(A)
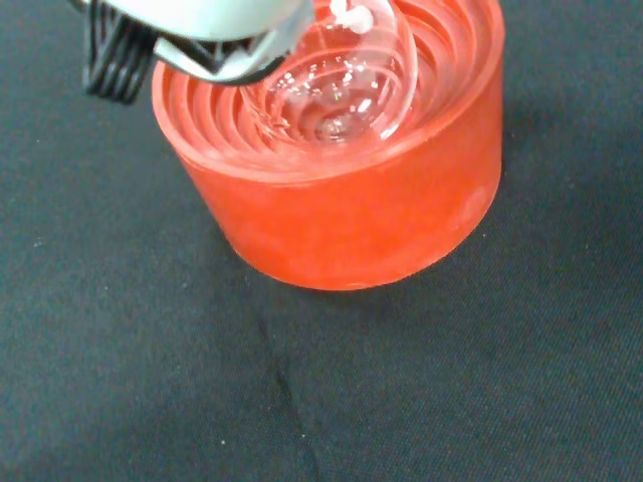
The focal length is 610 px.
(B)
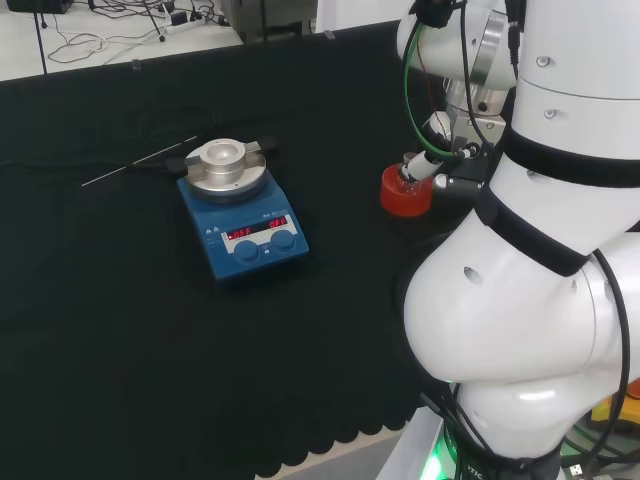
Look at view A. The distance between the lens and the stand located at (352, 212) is 14.7 cm.
